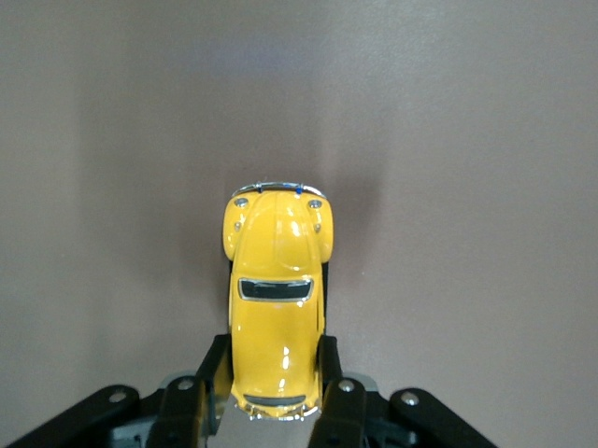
estimated depth of the spot at pixel (26, 357): 6.8 in
Euclidean the spot at pixel (576, 413)–the spot at pixel (26, 357): 10.8 in
the spot at pixel (576, 413) camera distance: 7.2 in
the spot at pixel (497, 209) observed depth: 6.6 in
the spot at pixel (192, 267) range from camera: 6.6 in
the spot at pixel (532, 433) ↔ the spot at pixel (102, 74) distance: 10.6 in
